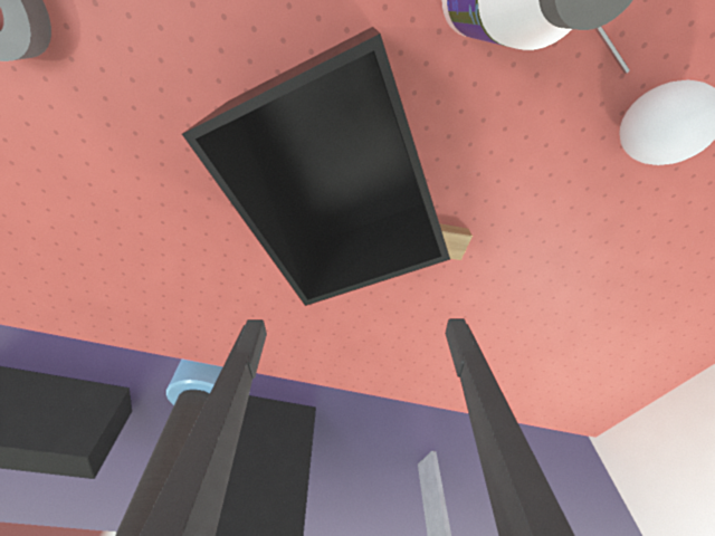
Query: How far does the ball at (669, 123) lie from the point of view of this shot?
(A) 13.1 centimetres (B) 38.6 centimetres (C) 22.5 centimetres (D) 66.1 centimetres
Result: C
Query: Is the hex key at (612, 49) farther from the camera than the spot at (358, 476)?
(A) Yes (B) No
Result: B
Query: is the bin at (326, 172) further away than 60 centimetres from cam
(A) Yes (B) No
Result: B
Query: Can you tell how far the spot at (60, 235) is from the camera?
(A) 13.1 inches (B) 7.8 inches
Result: A
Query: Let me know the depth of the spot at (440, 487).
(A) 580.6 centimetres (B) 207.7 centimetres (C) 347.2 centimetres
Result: B
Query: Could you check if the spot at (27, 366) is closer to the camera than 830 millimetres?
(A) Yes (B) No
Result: B
